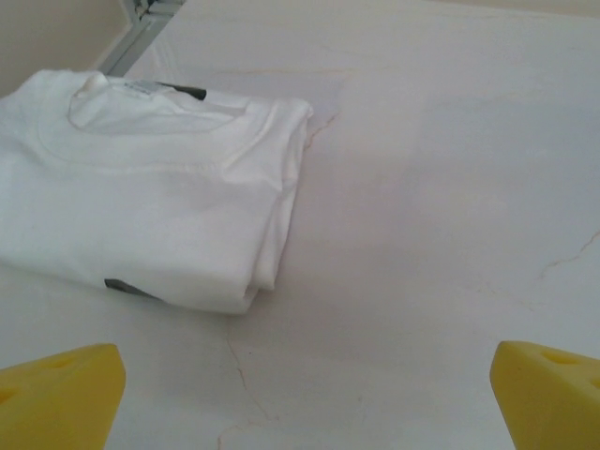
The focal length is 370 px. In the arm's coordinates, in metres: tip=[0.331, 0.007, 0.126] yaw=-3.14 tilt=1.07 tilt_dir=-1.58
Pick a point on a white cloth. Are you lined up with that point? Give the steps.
White cloth: at (153, 187)
Spot straight below the gripper: (302, 423)
Offset right in the image ≈ -0.083 m
Offset up in the image ≈ 0.110 m
Image right, in the arm's axes = (cos(yaw), sin(yaw)) = (cos(-3.14), sin(-3.14)) = (-1.000, -0.002)
Image up, in the arm's axes = (-sin(yaw), cos(yaw)) = (0.002, -1.000)
Move = offset right × image right + offset up × image up = -0.083 × (-1.000, -0.002) + 0.110 × (0.002, -1.000) = (0.083, -0.110) m
Target = tip + move = (0.331, 0.007) + (0.083, -0.110) = (0.414, -0.103) m
Distance to move = √(0.083² + (-0.110)²) = 0.138 m
Lined up (within 0.02 m)? 0.138 ≥ 0.02, so no
